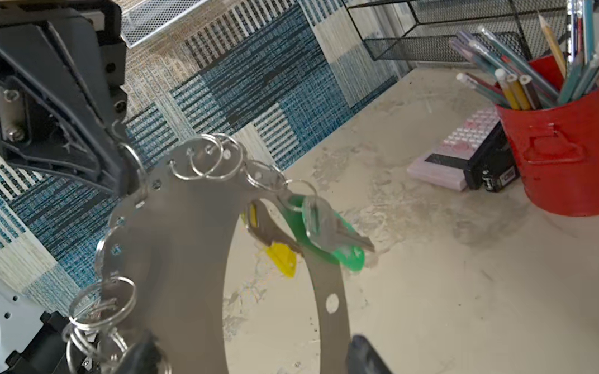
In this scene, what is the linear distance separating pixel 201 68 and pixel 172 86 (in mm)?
67

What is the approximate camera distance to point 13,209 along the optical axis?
2.156ft

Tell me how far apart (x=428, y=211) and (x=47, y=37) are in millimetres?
443

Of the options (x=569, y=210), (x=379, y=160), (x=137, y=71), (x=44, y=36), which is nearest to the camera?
(x=44, y=36)

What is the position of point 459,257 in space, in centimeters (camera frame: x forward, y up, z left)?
(42.4, -6.3, -15.9)

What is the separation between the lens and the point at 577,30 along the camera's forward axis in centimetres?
36.2

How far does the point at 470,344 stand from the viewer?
357 millimetres

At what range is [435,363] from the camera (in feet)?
1.18

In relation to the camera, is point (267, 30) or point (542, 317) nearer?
point (542, 317)

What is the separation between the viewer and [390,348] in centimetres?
38.6

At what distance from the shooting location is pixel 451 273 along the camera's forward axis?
1.358 feet

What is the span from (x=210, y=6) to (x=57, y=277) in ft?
1.92

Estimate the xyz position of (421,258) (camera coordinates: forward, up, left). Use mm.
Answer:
(446, -68, -128)

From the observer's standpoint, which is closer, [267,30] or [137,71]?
[137,71]

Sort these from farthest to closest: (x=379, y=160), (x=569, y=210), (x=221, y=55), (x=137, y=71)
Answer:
(x=221, y=55)
(x=137, y=71)
(x=379, y=160)
(x=569, y=210)

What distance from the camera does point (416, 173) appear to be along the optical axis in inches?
20.96

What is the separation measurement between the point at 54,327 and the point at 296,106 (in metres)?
0.57

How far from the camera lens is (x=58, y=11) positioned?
0.526 ft

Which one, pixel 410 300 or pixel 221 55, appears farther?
pixel 221 55

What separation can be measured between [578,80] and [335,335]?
0.27m

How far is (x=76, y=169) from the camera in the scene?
15.5cm

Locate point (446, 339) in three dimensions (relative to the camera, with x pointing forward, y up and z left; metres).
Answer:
(0.370, -0.120, -0.124)

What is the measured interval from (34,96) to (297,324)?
0.38 metres
